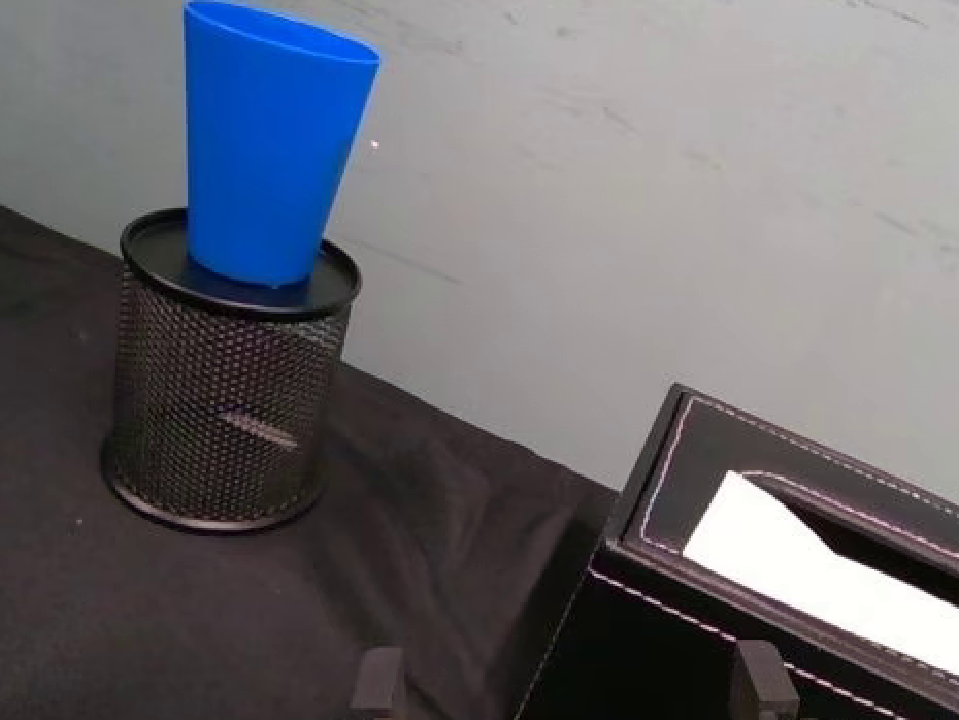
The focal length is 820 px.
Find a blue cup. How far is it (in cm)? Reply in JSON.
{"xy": [275, 83], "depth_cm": 24.3}
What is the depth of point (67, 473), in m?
0.311
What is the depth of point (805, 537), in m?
0.256
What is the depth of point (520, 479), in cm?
40.4
